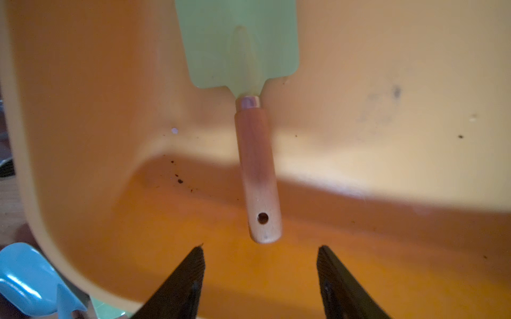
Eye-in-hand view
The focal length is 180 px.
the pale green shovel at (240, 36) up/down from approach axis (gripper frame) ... 10.0 centimetres up
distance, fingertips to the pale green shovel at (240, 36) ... 12.4 centimetres
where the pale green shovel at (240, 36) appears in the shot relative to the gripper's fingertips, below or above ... above
